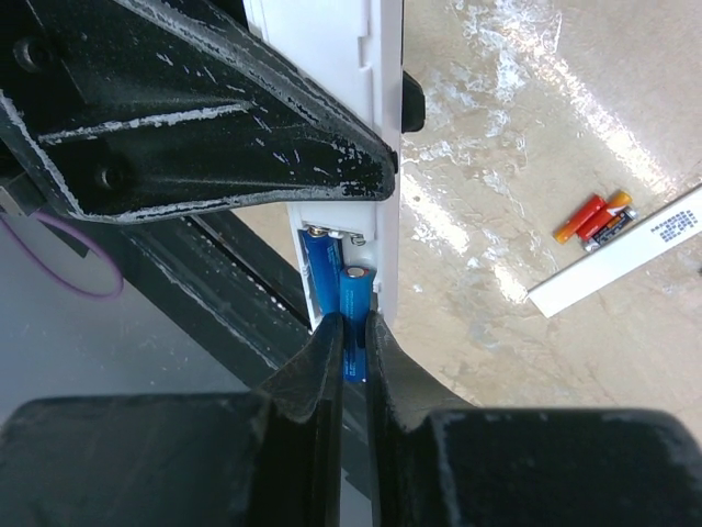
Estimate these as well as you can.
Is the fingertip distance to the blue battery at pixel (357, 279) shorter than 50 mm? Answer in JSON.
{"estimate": true}
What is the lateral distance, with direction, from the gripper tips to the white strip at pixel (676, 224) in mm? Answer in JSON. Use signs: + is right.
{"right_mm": 230}
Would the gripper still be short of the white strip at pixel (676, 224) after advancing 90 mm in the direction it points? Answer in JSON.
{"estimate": true}
